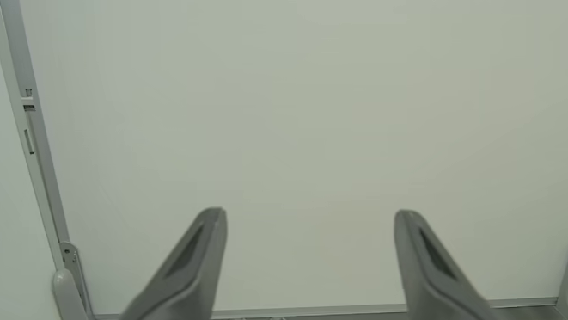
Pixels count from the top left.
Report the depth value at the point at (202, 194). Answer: Approximately 69.0 centimeters.
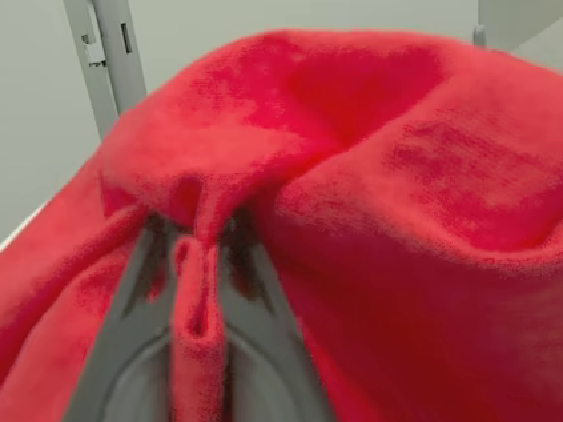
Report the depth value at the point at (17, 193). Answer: Approximately 62.6 centimeters.
